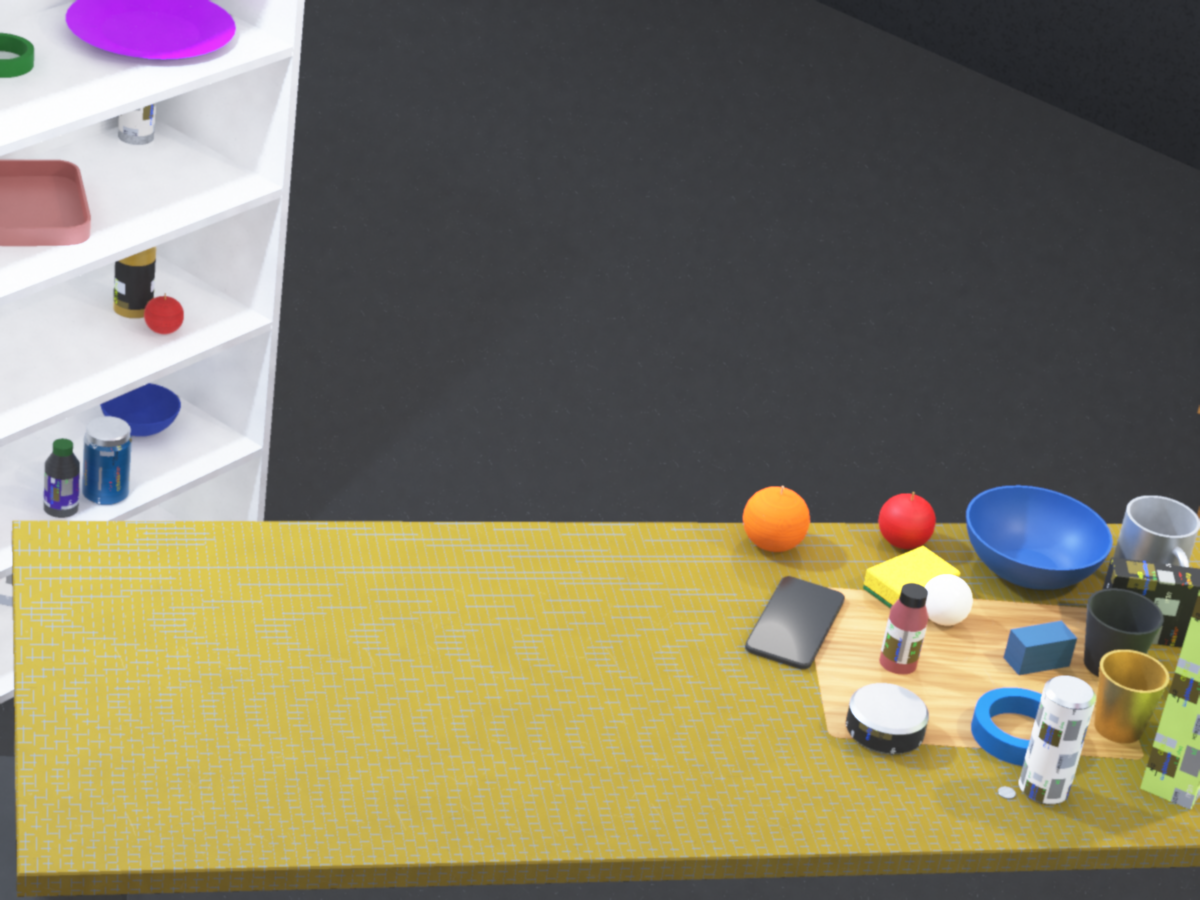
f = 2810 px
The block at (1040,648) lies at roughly 309 centimeters from the camera.
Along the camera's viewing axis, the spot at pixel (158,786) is 276 centimeters out.
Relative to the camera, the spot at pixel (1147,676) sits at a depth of 303 centimeters.
